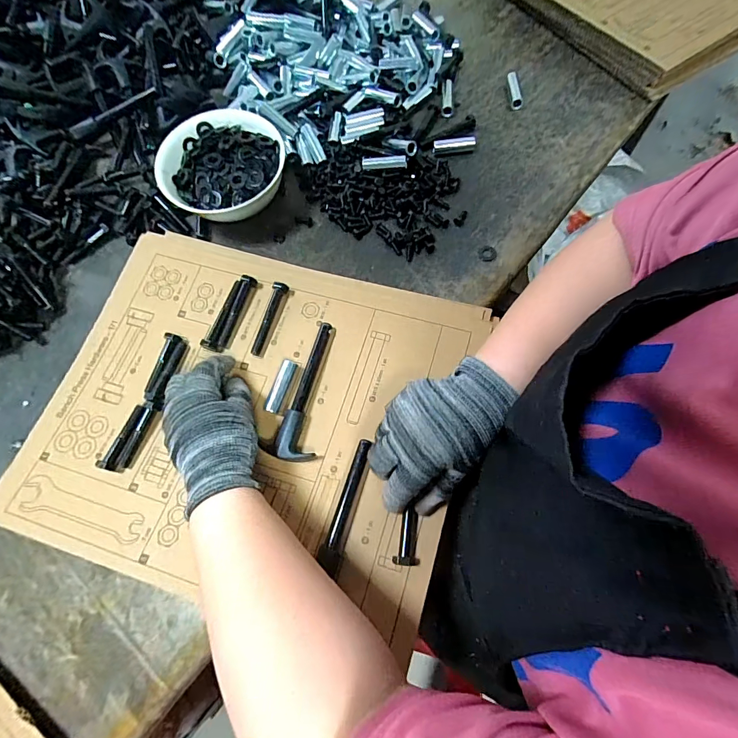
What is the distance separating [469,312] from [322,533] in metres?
0.236

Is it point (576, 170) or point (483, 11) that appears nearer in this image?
point (576, 170)

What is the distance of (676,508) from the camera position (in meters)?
0.143

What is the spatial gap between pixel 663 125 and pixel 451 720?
1169mm

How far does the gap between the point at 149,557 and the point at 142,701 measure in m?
0.105

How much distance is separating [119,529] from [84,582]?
5.9 centimetres

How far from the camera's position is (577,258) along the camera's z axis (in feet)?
1.008

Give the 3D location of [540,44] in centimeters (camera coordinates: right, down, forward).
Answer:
(24.6, -46.3, 54.7)

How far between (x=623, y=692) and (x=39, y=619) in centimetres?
43.3

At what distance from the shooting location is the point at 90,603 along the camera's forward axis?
34.4 cm

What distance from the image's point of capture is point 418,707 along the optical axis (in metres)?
0.180

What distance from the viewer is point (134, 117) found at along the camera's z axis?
0.532 metres

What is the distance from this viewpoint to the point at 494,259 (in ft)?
1.380

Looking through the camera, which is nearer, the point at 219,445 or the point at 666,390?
the point at 666,390

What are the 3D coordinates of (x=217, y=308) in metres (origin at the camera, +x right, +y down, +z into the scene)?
(-0.153, -0.061, 0.409)

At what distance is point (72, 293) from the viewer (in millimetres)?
463

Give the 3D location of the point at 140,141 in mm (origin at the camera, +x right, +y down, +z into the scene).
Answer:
(-296, -296, 529)

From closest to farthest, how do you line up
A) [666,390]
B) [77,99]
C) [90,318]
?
[666,390] → [90,318] → [77,99]

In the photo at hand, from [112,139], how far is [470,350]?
1.791ft

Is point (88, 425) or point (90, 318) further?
point (90, 318)

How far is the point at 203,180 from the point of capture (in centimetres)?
44.7

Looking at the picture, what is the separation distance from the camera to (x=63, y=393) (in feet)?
1.301

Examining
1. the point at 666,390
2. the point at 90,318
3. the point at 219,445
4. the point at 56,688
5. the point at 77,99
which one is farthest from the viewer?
the point at 77,99
